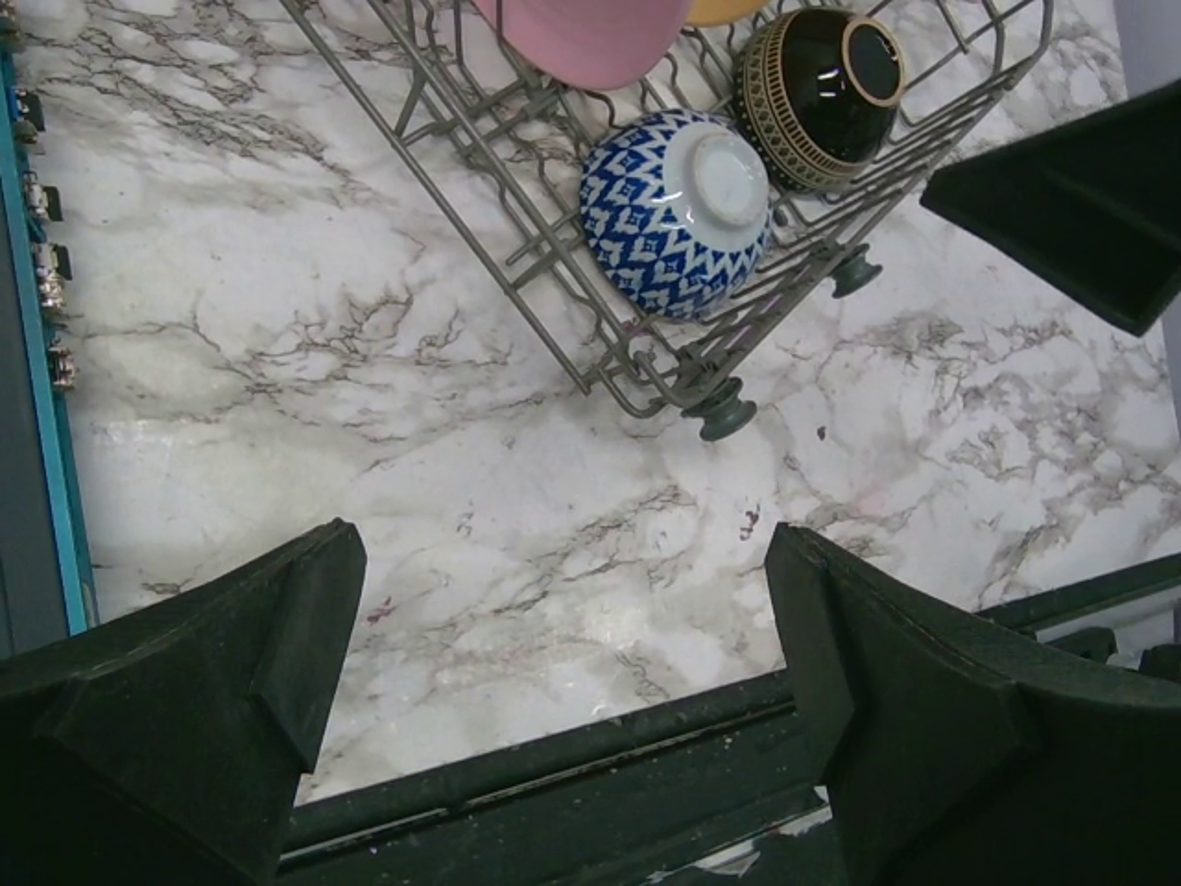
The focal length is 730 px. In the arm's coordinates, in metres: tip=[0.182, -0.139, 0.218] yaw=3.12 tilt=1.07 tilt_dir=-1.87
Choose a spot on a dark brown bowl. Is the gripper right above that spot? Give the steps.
Dark brown bowl: pixel (818, 74)
Going straight down, the gripper lands at: (376, 546)
Offset right in the image ≈ 0.225 m
Offset up in the image ≈ 0.268 m
Image right, in the arm's axes = (cos(yaw), sin(yaw)) = (cos(3.12), sin(3.12)) = (-1.000, 0.022)
Image up, in the arm's axes = (-sin(yaw), cos(yaw)) = (-0.022, -1.000)
Move = offset right × image right + offset up × image up = 0.225 × (-1.000, 0.022) + 0.268 × (-0.022, -1.000) = (-0.231, -0.263) m
Goal = tip + move = (0.182, -0.139) + (-0.231, -0.263) = (-0.049, -0.402) m
Length of the move = √((-0.231)² + (-0.263)²) = 0.350 m
Lined up (within 0.02 m)? 0.350 ≥ 0.02, so no
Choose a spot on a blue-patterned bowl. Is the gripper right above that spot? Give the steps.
Blue-patterned bowl: pixel (674, 192)
Going straight down, the gripper lands at: (376, 546)
Offset right in the image ≈ 0.128 m
Offset up in the image ≈ 0.175 m
Image right, in the arm's axes = (cos(yaw), sin(yaw)) = (cos(3.12), sin(3.12)) = (-1.000, 0.022)
Image up, in the arm's axes = (-sin(yaw), cos(yaw)) = (-0.022, -1.000)
Move = offset right × image right + offset up × image up = 0.128 × (-1.000, 0.022) + 0.175 × (-0.022, -1.000) = (-0.132, -0.172) m
Goal = tip + move = (0.182, -0.139) + (-0.132, -0.172) = (0.050, -0.311) m
Length of the move = √((-0.132)² + (-0.172)²) = 0.217 m
Lined up (within 0.02 m)? 0.217 ≥ 0.02, so no
